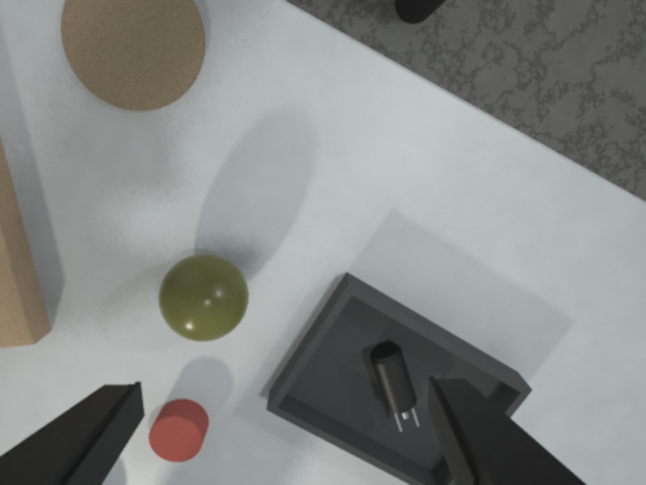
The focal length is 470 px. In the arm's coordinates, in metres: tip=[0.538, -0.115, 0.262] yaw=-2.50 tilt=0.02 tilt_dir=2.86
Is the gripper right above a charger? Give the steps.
Charger: pixel (394, 379)
Spot straight below the gripper: (304, 218)
Gap right in the picture ≈ 0.058 m
Gap up in the picture ≈ -0.106 m
Picture right, in the arm's axes = (cos(yaw), sin(yaw)) = (cos(-2.50), sin(-2.50)) = (-0.801, -0.598)
Picture up, in the arm's axes = (-sin(yaw), cos(yaw)) = (0.598, -0.801)
Move = gap right × picture right + gap up × picture up = 0.058 × (-0.801, -0.598) + (-0.106) × (0.598, -0.801) = (-0.110, 0.050) m
New position = tip + move = (0.538, -0.115) + (-0.110, 0.050) = (0.428, -0.065) m
Distance to move = √((-0.110)² + 0.050²) = 0.121 m
Lined up (within 0.02 m)? 0.121 ≥ 0.02, so no
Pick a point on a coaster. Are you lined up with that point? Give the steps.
Coaster: pixel (134, 50)
Spot straight below the gripper: (304, 218)
Gap right in the picture ≈ -0.102 m
Gap up in the picture ≈ 0.110 m
Picture right, in the arm's axes = (cos(yaw), sin(yaw)) = (cos(-2.50), sin(-2.50)) = (-0.801, -0.598)
Picture up, in the arm's axes = (-sin(yaw), cos(yaw)) = (0.598, -0.801)
Move = gap right × picture right + gap up × picture up = -0.102 × (-0.801, -0.598) + 0.110 × (0.598, -0.801) = (0.147, -0.027) m
New position = tip + move = (0.538, -0.115) + (0.147, -0.027) = (0.685, -0.142) m
Distance to move = √(0.147² + (-0.027)²) = 0.149 m
Lined up (within 0.02 m)? 0.149 ≥ 0.02, so no
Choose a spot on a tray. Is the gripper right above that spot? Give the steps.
Tray: pixel (352, 390)
Spot straight below the gripper: (304, 218)
Gap right in the picture ≈ 0.032 m
Gap up in the picture ≈ -0.131 m
Picture right, in the arm's axes = (cos(yaw), sin(yaw)) = (cos(-2.50), sin(-2.50)) = (-0.801, -0.598)
Picture up, in the arm's axes = (-sin(yaw), cos(yaw)) = (0.598, -0.801)
Move = gap right × picture right + gap up × picture up = 0.032 × (-0.801, -0.598) + (-0.131) × (0.598, -0.801) = (-0.104, 0.086) m
New position = tip + move = (0.538, -0.115) + (-0.104, 0.086) = (0.434, -0.029) m
Distance to move = √((-0.104)² + 0.086²) = 0.135 m
Lined up (within 0.02 m)? 0.135 ≥ 0.02, so no
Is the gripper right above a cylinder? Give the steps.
Cylinder: pixel (179, 430)
Spot straight below the gripper: (304, 218)
Gap right in the picture ≈ -0.094 m
Gap up in the picture ≈ -0.147 m
Picture right, in the arm's axes = (cos(yaw), sin(yaw)) = (cos(-2.50), sin(-2.50)) = (-0.801, -0.598)
Picture up, in the arm's axes = (-sin(yaw), cos(yaw)) = (0.598, -0.801)
Move = gap right × picture right + gap up × picture up = -0.094 × (-0.801, -0.598) + (-0.147) × (0.598, -0.801) = (-0.013, 0.174) m
New position = tip + move = (0.538, -0.115) + (-0.013, 0.174) = (0.525, 0.059) m
Distance to move = √((-0.013)² + 0.174²) = 0.174 m
Lined up (within 0.02 m)? 0.174 ≥ 0.02, so no
